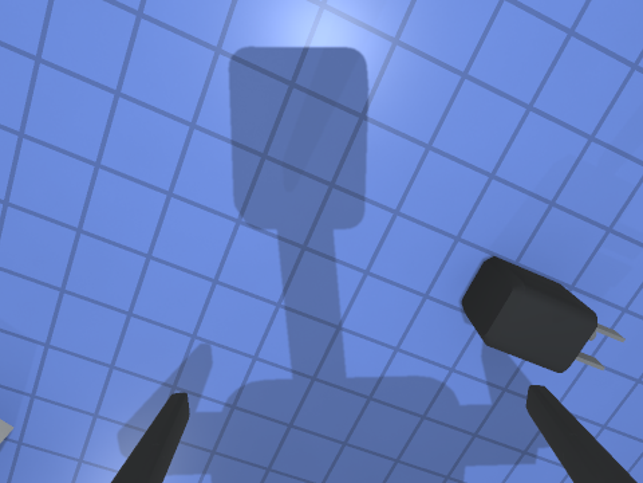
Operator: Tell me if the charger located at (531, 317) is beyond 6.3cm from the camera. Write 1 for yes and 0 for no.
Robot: 1
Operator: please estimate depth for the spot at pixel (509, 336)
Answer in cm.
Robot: 15.1cm.
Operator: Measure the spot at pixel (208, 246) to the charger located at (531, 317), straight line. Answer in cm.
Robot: 11.6cm.
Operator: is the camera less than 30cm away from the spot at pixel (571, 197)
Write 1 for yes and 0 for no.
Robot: 1
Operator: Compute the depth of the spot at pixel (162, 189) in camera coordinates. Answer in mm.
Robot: 166mm.
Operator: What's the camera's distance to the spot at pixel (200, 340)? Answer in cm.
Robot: 18.6cm.
